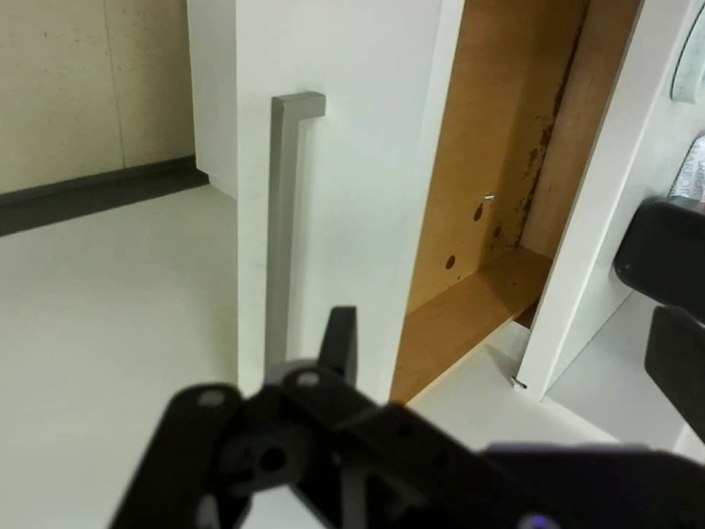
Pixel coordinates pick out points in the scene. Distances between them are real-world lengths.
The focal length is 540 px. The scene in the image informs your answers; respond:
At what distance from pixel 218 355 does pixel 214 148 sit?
0.479 m

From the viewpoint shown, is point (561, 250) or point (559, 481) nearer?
point (559, 481)

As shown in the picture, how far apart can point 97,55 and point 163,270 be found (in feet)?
1.497

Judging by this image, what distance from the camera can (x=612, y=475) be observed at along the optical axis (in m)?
0.086

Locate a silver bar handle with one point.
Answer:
(282, 228)

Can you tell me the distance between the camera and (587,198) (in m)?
0.536

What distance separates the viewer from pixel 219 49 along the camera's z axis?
0.930 m

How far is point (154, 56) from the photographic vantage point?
110.7 cm

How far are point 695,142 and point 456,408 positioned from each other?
0.500m

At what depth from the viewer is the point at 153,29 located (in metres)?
1.082

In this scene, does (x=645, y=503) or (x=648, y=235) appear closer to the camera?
(x=645, y=503)

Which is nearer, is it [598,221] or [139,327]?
[598,221]

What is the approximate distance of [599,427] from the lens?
0.613 m

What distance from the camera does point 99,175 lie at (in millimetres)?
1140

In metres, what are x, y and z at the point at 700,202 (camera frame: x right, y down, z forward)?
(0.473, -0.085, 0.696)

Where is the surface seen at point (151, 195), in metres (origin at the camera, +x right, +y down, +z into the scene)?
(-0.403, -0.140, 1.132)

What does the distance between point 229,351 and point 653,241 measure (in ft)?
1.773

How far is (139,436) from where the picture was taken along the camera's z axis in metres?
0.587
